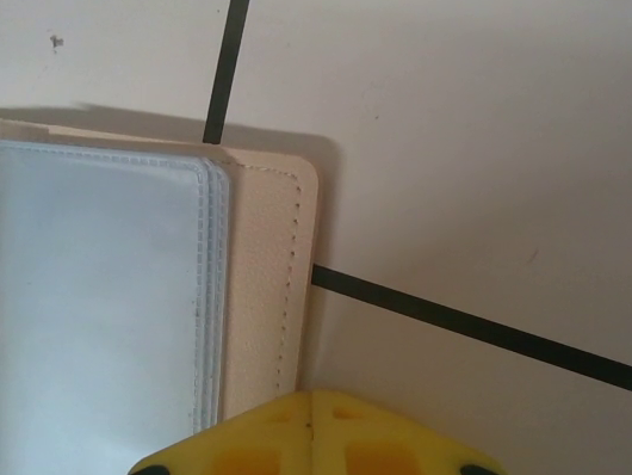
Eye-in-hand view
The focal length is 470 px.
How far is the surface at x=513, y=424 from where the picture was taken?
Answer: ~8.3 centimeters
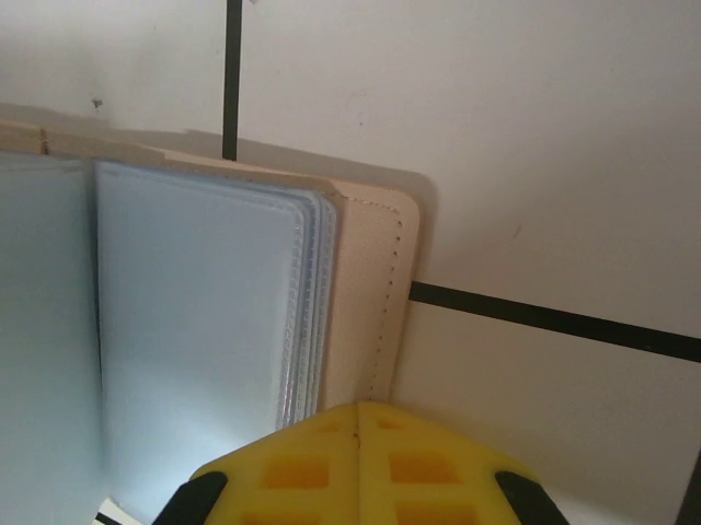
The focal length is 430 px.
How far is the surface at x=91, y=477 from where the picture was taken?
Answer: ~11.5 centimeters
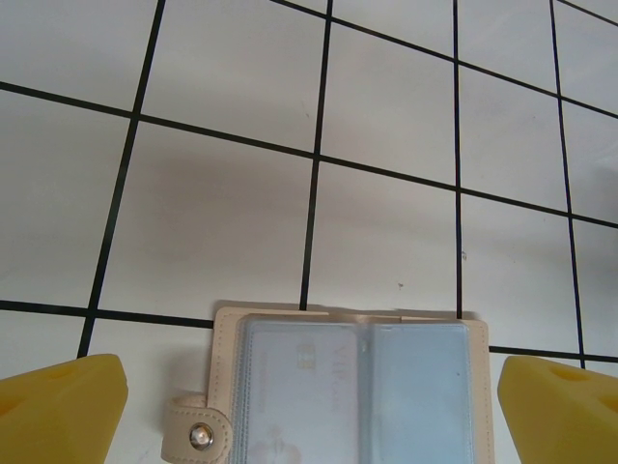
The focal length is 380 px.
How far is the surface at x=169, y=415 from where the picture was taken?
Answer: ~16.7 centimeters
